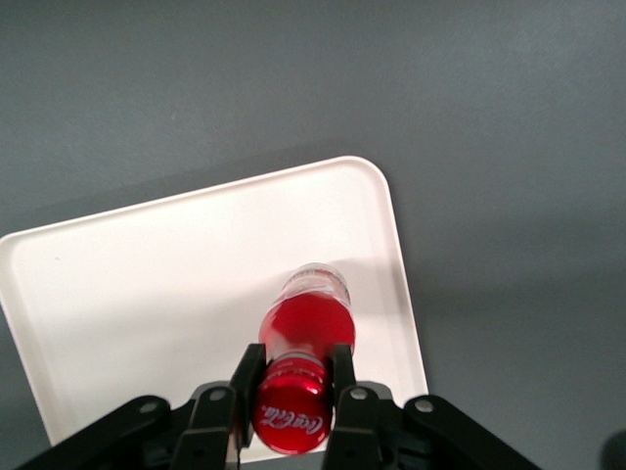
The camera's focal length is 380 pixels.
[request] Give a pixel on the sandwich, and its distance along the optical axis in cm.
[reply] This image doesn't seem to have a sandwich in it.
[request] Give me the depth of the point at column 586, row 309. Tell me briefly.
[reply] The distance from the camera to the point at column 586, row 309 is 33.8 cm.
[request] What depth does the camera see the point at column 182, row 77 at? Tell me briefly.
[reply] The camera is separated from the point at column 182, row 77 by 32.6 cm.
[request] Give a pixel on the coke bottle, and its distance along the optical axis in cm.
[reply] column 306, row 328, 17.0 cm
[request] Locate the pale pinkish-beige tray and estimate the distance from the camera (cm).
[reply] column 147, row 294, 35.6 cm
